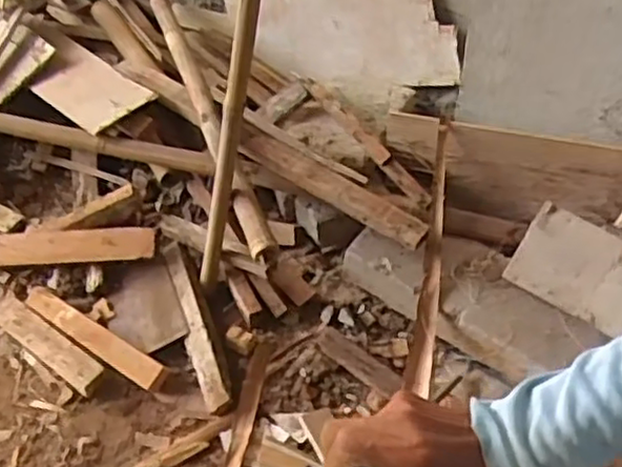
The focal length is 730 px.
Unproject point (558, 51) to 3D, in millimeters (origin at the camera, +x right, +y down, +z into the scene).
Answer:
(463, -341, 1362)

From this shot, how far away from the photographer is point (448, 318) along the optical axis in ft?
4.701

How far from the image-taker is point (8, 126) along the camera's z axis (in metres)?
1.652

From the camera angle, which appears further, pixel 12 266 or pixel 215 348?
pixel 12 266

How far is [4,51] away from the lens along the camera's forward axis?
1.798m

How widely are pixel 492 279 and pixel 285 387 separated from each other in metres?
0.470

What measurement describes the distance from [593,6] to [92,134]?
1.054 m

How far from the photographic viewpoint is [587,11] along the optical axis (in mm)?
1271

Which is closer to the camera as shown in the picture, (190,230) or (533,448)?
(533,448)

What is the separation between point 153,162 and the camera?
5.308 ft

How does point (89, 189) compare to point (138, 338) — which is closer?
point (138, 338)

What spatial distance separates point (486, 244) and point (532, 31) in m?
0.433

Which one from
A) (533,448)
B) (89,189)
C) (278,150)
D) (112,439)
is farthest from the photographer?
(89,189)

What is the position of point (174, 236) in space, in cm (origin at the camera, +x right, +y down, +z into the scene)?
(-30.2, 0.6, 162.0)

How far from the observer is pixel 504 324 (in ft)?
4.668

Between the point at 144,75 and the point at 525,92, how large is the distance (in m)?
0.883

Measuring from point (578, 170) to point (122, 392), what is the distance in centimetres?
100.9

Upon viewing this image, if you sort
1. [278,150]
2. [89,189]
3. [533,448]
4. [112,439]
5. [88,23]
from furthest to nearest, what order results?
1. [88,23]
2. [89,189]
3. [278,150]
4. [112,439]
5. [533,448]

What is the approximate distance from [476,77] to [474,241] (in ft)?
1.102

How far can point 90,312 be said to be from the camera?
1.570 meters

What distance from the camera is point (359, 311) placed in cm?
154.6

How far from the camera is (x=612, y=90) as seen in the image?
1322mm

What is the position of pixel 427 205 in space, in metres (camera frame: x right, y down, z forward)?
(0.240, -0.058, 1.505)
